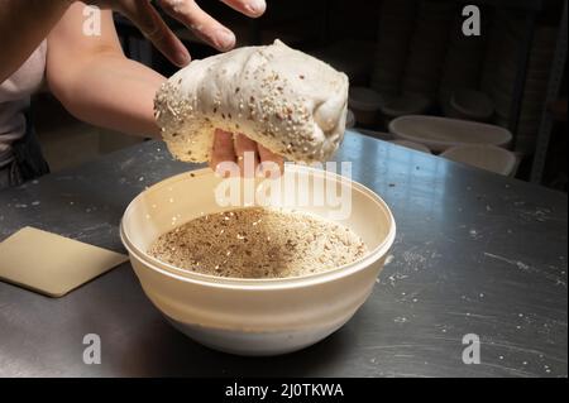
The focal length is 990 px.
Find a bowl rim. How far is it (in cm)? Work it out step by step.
Position in the image: (264, 281)
Endpoints: (130, 253), (393, 240)
Span in pixels = sqrt((393 - 130)**2 + (253 - 240)**2) = 263 px
Real span ~ 30.5 cm
Depth = focal length * real span / span in pixels = 990 * 30.5 / 263 = 114.8 cm
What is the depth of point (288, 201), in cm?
143.9
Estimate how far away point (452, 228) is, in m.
1.554
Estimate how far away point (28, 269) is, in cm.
138.1
